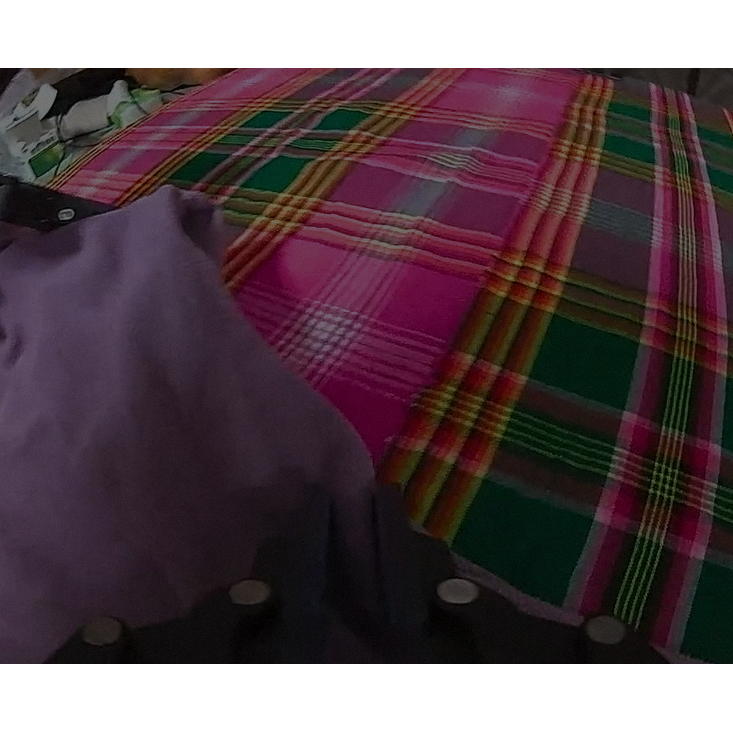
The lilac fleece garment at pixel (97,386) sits 15.1 cm from the camera.
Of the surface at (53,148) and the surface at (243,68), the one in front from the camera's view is the surface at (243,68).
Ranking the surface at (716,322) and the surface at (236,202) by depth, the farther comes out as the surface at (236,202).
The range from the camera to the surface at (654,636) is 10.1 cm.
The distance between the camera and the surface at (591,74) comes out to 36.1 cm.
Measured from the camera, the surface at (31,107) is 77.3 cm away.
